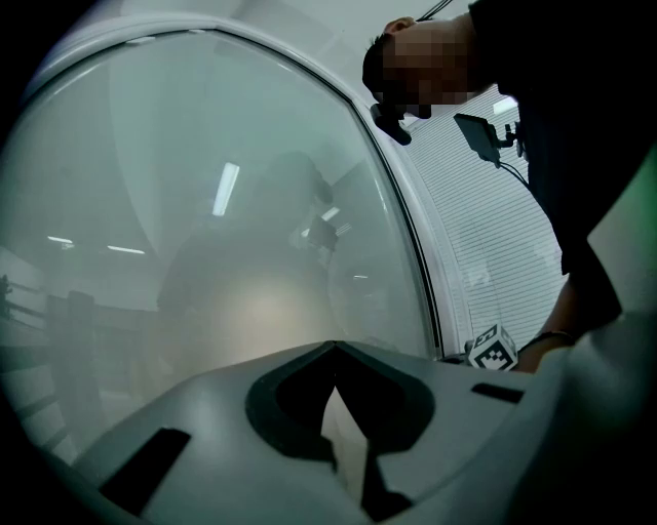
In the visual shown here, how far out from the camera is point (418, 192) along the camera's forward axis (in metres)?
0.439

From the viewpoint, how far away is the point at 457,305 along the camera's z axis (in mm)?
340

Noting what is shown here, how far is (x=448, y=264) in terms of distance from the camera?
37.3cm
